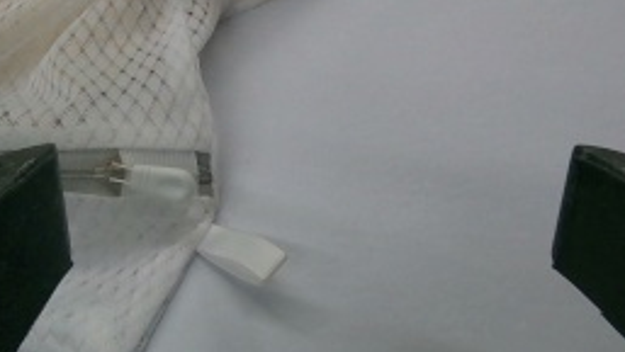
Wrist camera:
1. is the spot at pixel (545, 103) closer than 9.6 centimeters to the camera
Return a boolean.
False
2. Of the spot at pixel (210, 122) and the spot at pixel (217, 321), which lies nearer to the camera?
the spot at pixel (217, 321)
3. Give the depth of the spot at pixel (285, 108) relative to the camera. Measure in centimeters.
I'd estimate 20.3 centimeters.
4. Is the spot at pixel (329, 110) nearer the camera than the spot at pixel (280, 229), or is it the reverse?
The spot at pixel (280, 229) is closest.
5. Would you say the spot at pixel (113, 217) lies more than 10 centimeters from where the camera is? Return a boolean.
True
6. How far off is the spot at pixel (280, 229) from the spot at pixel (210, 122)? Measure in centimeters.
Straight line: 4.3 centimeters.
